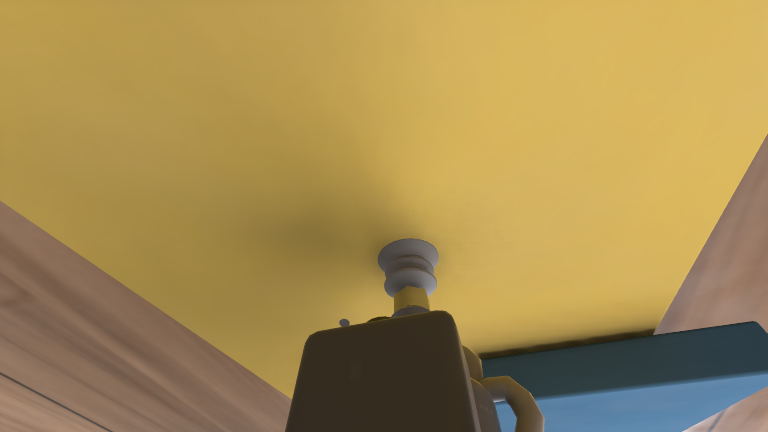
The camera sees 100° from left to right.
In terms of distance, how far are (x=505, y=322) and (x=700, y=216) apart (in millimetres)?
92

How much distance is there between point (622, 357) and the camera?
0.571 feet

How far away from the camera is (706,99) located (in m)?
0.089

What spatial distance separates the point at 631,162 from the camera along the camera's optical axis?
4.06 inches

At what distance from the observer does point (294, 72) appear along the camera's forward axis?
82 millimetres

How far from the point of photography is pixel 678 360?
16.6cm

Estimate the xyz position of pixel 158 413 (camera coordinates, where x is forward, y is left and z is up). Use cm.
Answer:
(37.5, 25.9, -22.7)

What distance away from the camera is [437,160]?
0.332 feet

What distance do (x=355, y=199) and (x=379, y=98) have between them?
36mm

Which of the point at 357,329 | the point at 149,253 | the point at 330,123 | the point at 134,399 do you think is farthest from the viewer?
the point at 134,399

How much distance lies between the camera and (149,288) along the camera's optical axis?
0.144 meters

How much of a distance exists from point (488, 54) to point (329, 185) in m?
0.059

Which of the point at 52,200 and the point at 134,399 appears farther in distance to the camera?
the point at 134,399

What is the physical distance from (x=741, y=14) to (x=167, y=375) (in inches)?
17.22

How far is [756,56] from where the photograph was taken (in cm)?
8.2

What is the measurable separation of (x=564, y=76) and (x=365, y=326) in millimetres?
79

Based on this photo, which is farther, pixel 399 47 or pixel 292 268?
pixel 292 268

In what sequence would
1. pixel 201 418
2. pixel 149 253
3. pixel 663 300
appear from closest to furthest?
pixel 149 253 → pixel 663 300 → pixel 201 418

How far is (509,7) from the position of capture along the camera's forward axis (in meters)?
0.073

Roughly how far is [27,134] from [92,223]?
35mm

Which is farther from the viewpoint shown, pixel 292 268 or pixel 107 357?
pixel 107 357

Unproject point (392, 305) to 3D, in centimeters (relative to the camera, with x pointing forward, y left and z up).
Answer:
(15.7, -0.4, -4.3)

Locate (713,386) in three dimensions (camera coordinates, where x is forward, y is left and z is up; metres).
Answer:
(0.166, -0.167, -0.087)
